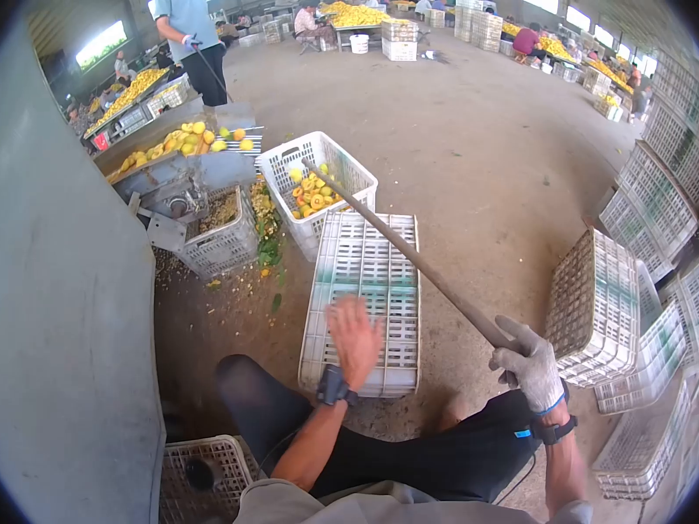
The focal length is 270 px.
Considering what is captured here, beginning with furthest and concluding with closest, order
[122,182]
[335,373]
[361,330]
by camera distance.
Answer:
[122,182] → [361,330] → [335,373]

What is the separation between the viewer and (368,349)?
484 millimetres

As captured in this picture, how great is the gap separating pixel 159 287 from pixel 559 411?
1.519 m

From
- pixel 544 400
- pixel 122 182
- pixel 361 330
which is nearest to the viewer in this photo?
pixel 544 400

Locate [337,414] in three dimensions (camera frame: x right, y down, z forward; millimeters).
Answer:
(-21, 266, 413)

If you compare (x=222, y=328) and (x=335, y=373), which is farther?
(x=222, y=328)

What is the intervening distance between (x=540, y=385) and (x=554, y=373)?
28 millimetres

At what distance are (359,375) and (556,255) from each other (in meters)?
1.066

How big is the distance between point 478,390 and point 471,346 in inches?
6.40

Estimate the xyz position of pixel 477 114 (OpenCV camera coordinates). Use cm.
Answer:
(101.6, -117.2, 173.0)

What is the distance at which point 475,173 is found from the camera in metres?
1.305

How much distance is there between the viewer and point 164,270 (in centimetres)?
114.6

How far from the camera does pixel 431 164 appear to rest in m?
1.367

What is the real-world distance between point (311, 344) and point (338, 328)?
13.3cm

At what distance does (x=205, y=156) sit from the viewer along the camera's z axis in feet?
2.426

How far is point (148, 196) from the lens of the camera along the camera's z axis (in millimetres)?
721

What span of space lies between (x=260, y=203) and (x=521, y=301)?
127.7 cm

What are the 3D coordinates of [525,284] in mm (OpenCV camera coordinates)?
(703, 90, 907)

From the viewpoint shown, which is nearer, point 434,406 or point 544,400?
point 544,400

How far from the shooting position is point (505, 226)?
3.464 ft

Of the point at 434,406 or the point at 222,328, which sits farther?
the point at 222,328

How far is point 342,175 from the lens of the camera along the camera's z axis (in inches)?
47.77

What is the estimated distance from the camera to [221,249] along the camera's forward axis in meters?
1.006
